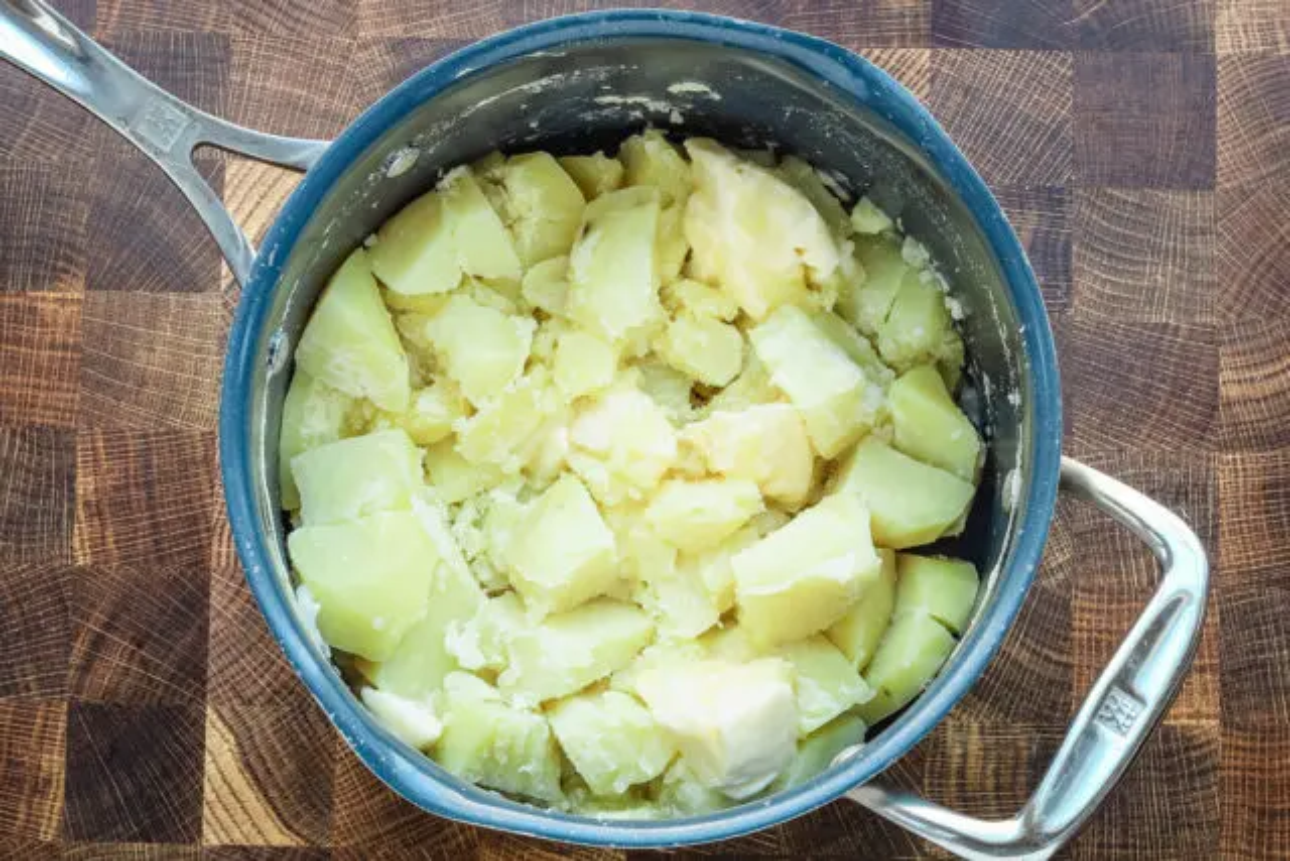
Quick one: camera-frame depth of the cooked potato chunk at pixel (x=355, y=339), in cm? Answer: 59.3 centimeters
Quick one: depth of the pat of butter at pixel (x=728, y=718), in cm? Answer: 56.6 centimeters
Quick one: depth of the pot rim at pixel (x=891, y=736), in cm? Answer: 55.2 centimeters
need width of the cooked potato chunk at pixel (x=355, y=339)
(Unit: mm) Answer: 28 millimeters
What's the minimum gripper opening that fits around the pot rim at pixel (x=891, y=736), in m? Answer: 0.217 meters
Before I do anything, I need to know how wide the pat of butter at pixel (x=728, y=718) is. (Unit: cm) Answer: 3.7 centimeters
